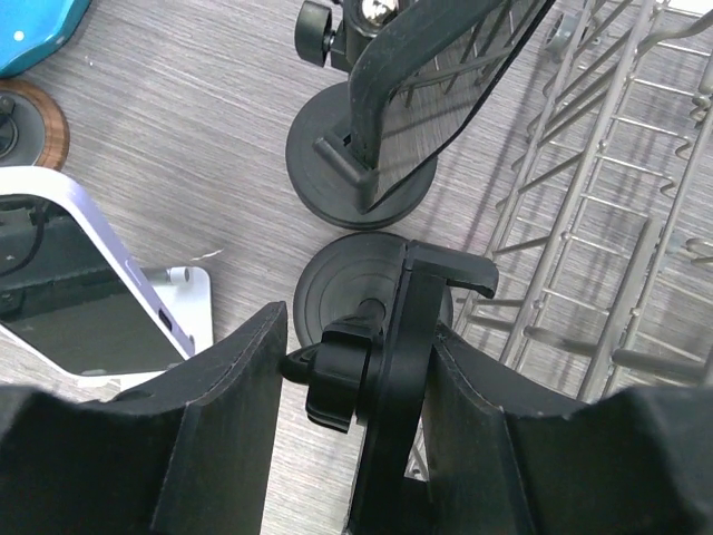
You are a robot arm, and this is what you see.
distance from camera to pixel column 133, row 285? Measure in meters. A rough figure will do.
0.19 meters

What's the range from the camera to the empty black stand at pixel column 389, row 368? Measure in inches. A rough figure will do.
4 inches

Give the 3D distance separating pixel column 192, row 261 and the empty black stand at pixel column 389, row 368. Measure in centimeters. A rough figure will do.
25 centimeters

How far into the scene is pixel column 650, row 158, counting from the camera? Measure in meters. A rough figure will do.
0.33 meters

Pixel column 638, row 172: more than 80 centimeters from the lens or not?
Nope

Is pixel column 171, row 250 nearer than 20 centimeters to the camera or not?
Nope

